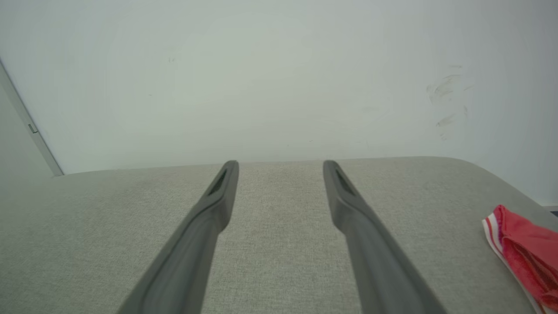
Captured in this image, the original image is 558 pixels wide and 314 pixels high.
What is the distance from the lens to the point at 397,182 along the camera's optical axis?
0.360 m

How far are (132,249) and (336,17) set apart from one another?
2.015 feet

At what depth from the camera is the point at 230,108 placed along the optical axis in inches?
25.10

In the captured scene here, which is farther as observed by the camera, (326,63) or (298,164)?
(326,63)

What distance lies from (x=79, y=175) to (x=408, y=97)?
35.65 inches

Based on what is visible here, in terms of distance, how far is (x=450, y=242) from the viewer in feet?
0.786

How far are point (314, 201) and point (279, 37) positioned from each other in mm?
436

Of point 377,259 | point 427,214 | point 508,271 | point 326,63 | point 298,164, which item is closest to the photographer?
point 377,259

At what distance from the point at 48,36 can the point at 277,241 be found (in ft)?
3.058

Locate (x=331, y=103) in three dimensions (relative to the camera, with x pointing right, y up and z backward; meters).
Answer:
(0.150, 0.142, -0.593)

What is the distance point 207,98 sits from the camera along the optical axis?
0.635 metres

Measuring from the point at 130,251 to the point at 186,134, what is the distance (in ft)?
1.561

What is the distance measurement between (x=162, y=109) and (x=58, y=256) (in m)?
0.492

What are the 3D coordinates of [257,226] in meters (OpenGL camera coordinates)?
(-0.027, -0.098, -0.289)

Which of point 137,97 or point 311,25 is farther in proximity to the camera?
point 137,97

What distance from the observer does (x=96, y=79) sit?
659 mm

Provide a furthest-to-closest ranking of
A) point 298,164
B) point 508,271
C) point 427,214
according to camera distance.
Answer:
point 298,164 > point 427,214 > point 508,271

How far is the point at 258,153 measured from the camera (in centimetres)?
68.5

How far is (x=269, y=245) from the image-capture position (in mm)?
258

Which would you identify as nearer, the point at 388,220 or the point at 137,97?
the point at 388,220

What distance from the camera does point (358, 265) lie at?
68mm

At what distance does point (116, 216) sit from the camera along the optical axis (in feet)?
1.115

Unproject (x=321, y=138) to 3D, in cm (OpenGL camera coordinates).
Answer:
(13.0, 4.8, -63.8)
